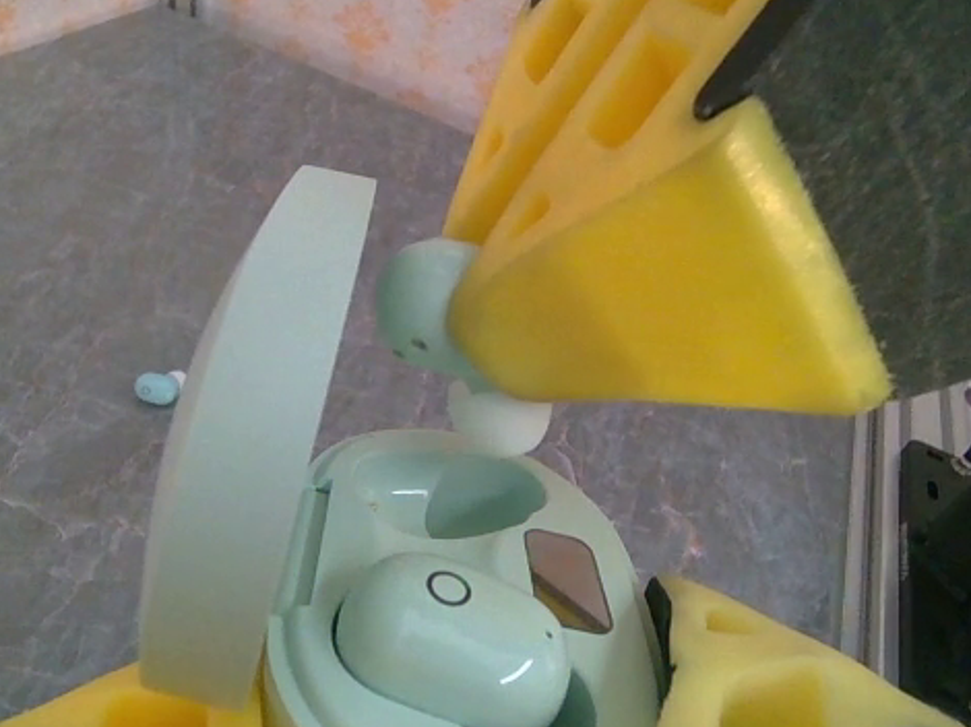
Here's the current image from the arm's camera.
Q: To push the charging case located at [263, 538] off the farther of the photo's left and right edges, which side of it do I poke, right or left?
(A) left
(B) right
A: A
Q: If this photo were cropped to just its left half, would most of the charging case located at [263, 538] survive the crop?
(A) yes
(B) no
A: A
